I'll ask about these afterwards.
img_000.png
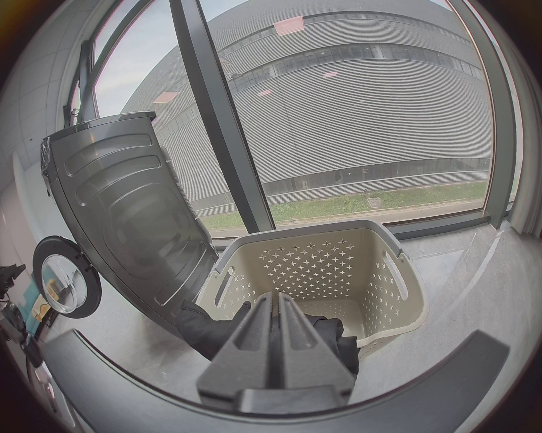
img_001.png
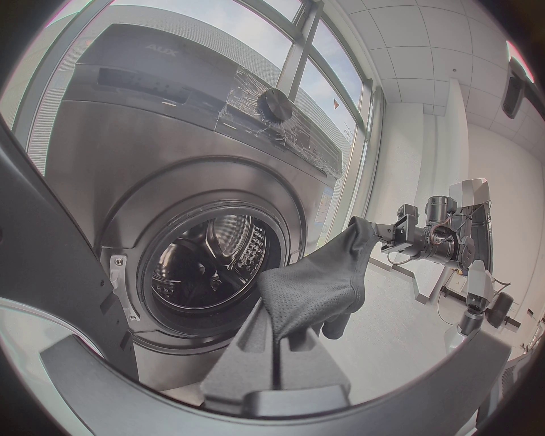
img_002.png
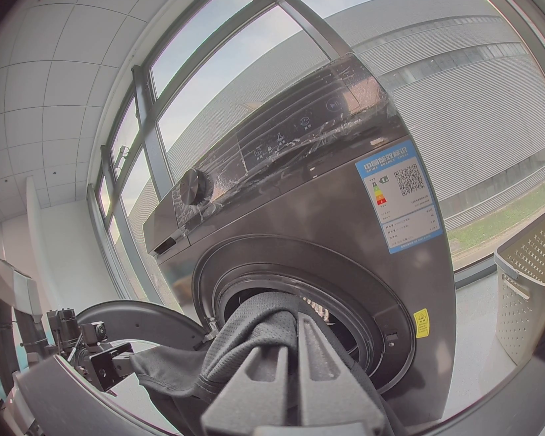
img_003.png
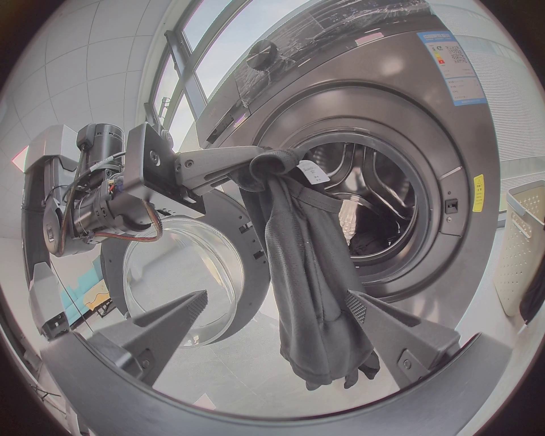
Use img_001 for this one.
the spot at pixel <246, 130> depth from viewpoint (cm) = 19.7
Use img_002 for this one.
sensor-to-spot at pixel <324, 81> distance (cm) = 15.6
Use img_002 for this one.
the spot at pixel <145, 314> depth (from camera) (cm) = 30.1
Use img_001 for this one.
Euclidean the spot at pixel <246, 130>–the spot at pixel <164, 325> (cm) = 37.1
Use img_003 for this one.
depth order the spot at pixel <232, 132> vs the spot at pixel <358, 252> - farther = spot at pixel <358, 252>
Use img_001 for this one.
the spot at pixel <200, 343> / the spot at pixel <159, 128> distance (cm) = 45.2
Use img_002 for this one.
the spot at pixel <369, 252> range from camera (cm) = 17.8
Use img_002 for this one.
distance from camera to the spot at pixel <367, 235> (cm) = 17.5
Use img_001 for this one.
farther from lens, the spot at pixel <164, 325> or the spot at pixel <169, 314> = spot at pixel <169, 314>
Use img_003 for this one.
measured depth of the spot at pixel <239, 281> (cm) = 35.9
